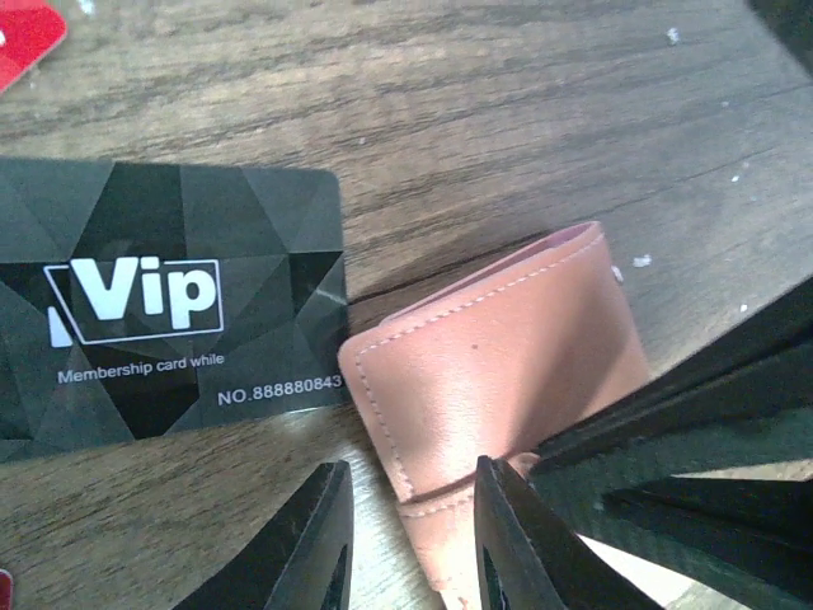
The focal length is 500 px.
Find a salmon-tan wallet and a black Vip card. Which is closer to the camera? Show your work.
Salmon-tan wallet: pixel (512, 355), depth ≈ 12.0 cm
Black Vip card: pixel (173, 298), depth ≈ 10.0 cm
Comparison: 10.0 < 12.0
Closer to the camera: black Vip card
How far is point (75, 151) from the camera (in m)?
0.092
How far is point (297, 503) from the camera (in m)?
0.073
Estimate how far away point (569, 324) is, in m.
0.127
